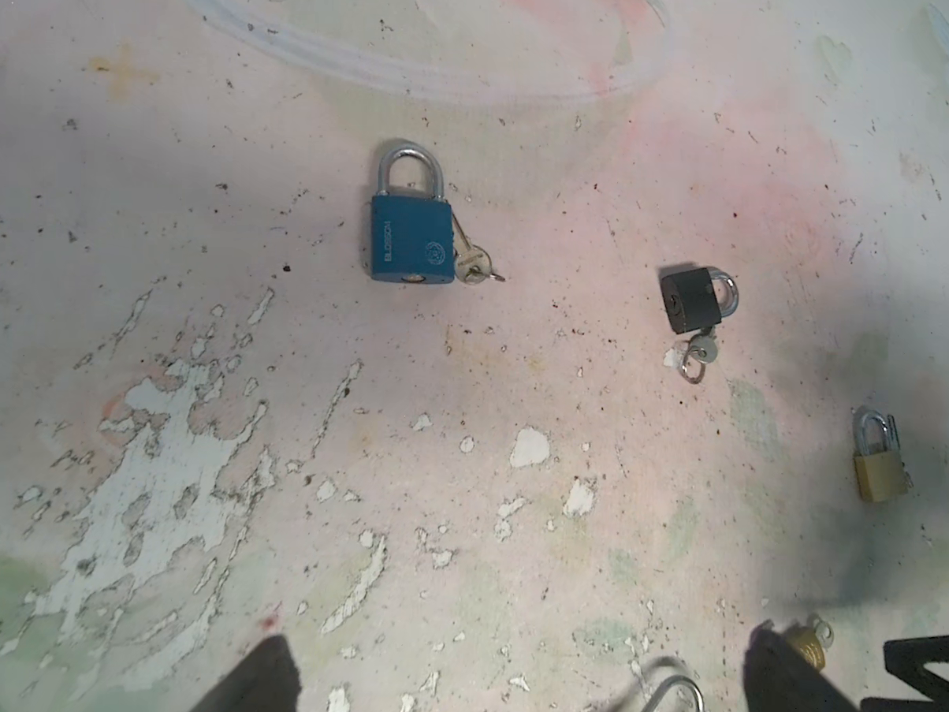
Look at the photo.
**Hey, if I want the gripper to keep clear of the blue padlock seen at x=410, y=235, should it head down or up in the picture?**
down

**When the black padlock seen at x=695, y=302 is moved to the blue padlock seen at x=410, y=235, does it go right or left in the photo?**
left

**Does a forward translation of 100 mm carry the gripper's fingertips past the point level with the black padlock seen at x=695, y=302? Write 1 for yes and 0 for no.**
0

